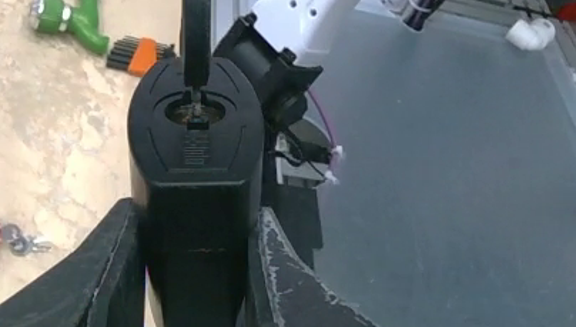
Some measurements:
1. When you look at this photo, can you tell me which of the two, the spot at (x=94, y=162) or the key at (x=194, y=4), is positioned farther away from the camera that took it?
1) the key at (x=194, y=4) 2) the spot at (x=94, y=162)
2)
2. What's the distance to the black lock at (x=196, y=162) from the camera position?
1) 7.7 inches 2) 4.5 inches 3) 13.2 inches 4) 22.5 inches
2)
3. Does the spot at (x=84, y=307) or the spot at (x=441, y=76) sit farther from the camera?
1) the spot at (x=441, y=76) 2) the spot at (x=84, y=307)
1)
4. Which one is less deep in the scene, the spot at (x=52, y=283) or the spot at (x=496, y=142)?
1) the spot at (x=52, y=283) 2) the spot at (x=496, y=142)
1)
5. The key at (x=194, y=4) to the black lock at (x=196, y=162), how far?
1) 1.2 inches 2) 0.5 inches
1)
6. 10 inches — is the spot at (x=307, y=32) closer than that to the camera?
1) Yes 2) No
2)
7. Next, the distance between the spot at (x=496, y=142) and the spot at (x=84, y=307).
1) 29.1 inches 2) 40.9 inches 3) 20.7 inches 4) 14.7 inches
1)
